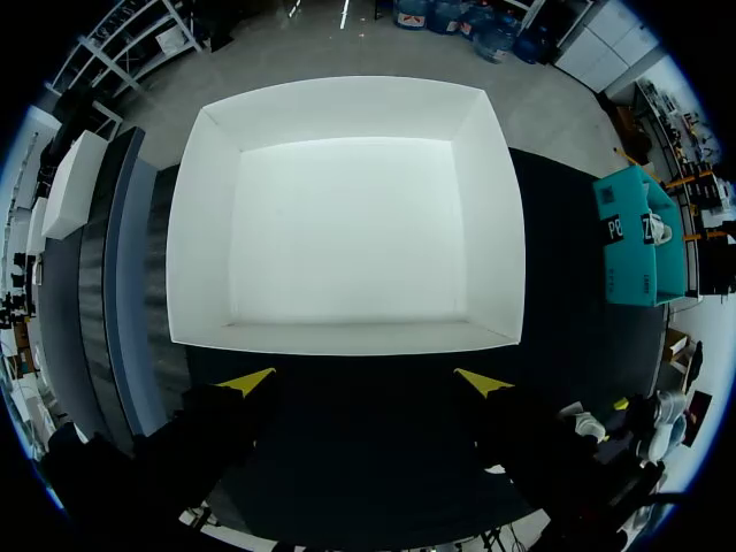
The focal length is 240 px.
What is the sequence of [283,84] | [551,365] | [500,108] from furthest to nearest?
[551,365] > [500,108] > [283,84]

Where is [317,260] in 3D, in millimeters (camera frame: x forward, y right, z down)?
(347, -70, -31)

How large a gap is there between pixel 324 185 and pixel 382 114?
14.0cm

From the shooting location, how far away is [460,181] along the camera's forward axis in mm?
338

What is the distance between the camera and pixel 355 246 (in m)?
0.348

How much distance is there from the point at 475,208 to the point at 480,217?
20 mm

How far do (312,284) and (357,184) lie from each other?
0.539 feet

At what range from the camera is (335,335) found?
0.929 ft

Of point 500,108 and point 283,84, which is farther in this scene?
point 500,108

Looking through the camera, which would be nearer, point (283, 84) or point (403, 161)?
point (283, 84)

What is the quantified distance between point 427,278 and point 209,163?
0.361 meters

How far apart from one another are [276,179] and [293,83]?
16.5 centimetres

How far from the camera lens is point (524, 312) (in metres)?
0.350

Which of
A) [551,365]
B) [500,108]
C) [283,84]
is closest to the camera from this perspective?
[283,84]

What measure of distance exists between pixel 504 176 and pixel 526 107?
225mm

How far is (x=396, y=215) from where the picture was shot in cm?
34.8

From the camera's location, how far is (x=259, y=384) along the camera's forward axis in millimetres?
84

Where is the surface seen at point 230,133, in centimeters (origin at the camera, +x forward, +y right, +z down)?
(28.6, -21.3, -23.3)

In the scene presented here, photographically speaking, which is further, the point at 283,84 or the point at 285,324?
the point at 285,324

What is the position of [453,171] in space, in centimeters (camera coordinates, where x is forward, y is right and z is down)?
(34.9, 14.3, -17.9)

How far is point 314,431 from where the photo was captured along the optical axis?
1.130ft

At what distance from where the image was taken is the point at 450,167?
34.8 cm

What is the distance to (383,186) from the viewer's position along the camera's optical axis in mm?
348
